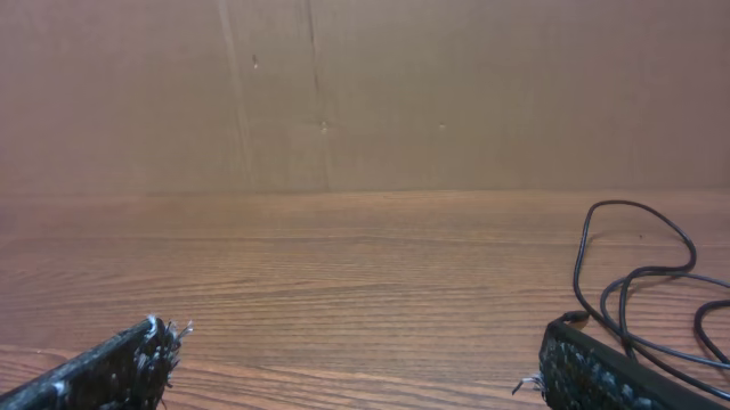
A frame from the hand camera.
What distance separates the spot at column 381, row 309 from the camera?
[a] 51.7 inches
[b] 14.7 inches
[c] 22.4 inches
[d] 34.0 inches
b
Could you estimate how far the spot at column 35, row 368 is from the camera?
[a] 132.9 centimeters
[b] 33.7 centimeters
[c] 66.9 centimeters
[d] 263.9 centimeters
b
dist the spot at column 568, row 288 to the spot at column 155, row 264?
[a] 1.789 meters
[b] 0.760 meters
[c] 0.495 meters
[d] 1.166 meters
c
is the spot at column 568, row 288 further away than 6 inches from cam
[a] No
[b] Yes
b
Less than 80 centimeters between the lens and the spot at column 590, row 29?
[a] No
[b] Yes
b
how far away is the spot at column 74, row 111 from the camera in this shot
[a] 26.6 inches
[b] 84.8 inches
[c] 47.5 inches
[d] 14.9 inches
a
